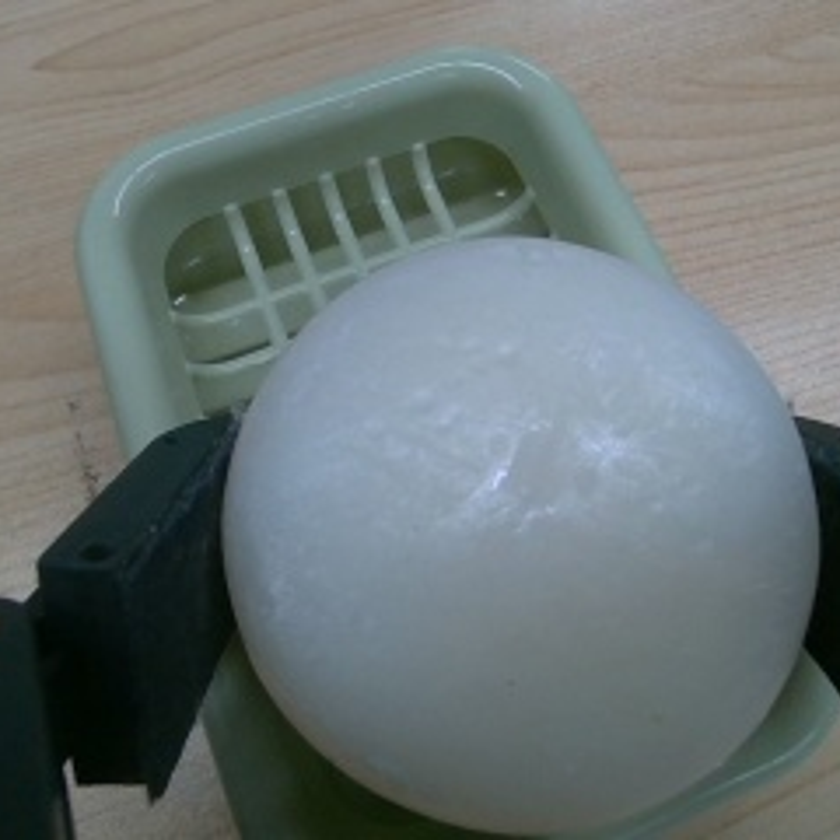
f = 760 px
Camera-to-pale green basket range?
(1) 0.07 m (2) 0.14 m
(2)
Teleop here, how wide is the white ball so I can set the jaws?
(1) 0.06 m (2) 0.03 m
(1)
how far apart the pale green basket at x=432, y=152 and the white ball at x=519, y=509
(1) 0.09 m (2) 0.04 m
(1)
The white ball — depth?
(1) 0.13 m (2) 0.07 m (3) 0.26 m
(2)
